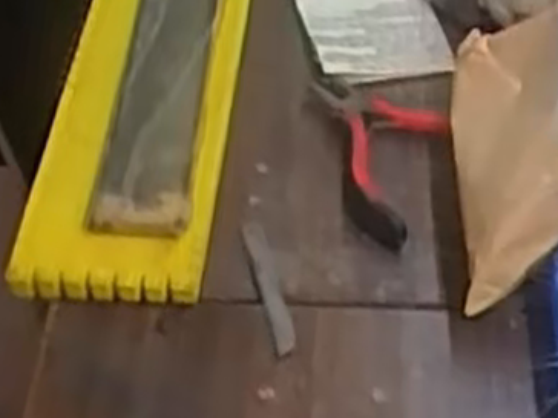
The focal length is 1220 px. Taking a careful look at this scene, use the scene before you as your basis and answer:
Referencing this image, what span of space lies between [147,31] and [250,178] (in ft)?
0.35

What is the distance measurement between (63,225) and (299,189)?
0.359 feet

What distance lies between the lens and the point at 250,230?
538 mm

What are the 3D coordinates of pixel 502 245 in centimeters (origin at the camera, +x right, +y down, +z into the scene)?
(8.7, 1.4, 47.8)

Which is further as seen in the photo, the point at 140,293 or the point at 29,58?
the point at 29,58

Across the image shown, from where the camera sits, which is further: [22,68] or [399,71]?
[22,68]

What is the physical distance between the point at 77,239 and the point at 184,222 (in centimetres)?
4.6

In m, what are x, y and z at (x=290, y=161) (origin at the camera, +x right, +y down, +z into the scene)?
(0.005, -0.022, 0.575)

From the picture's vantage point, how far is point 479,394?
1.581ft

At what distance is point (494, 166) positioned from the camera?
496 millimetres

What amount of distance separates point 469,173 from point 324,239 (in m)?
0.07

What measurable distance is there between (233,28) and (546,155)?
21.6 centimetres

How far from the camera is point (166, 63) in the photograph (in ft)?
1.99

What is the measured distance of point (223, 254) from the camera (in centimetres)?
52.6

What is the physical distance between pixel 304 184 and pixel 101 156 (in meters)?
0.09

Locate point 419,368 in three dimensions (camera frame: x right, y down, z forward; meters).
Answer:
(0.056, 0.064, 0.487)

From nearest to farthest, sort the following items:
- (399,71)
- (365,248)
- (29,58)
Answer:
(365,248) < (399,71) < (29,58)

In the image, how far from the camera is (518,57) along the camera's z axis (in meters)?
0.54

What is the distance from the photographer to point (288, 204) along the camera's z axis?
0.56 metres

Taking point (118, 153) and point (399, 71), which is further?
point (399, 71)

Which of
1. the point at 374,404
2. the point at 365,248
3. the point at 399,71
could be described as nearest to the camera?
the point at 374,404

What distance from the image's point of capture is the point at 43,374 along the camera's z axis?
48.8 centimetres

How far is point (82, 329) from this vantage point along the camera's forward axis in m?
0.50
